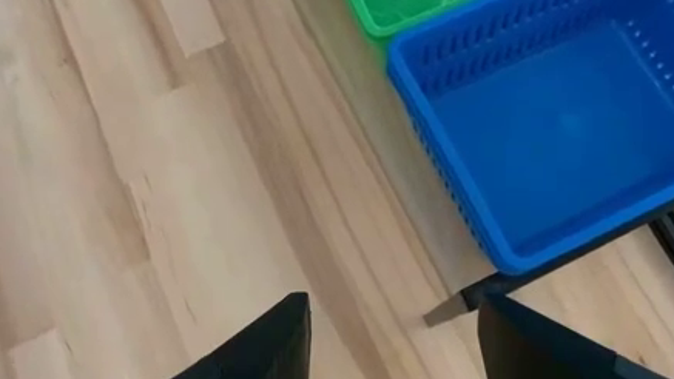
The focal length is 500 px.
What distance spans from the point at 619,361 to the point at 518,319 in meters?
0.019

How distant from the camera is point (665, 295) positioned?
39.0 cm

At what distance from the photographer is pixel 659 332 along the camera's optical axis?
0.382m

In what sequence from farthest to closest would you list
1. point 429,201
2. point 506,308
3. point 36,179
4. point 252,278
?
point 36,179, point 252,278, point 429,201, point 506,308

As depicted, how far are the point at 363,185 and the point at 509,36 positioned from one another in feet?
0.677

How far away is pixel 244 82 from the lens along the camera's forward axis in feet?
1.542

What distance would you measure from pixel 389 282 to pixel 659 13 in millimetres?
256

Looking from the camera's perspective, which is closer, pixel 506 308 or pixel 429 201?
pixel 506 308

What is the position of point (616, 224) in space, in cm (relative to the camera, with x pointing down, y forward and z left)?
(1.4, 19.5, -11.1)

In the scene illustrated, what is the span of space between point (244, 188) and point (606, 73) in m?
0.289

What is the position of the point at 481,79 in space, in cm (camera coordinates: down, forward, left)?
(-5.9, 27.1, -7.8)

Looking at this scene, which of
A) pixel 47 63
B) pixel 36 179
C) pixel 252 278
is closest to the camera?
pixel 252 278

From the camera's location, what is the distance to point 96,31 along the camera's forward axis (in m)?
0.496

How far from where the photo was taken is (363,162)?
0.440 m

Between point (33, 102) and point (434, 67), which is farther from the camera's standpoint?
point (33, 102)

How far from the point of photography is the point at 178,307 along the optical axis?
0.411 m

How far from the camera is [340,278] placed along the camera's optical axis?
41.0cm

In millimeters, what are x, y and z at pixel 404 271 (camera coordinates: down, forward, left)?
(69, 409, -56)

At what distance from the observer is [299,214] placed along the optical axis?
1.407ft

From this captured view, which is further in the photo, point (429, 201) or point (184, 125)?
point (184, 125)

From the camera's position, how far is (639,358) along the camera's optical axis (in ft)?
1.239

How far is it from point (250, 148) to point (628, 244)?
13.05 inches

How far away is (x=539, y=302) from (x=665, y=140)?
0.593 ft
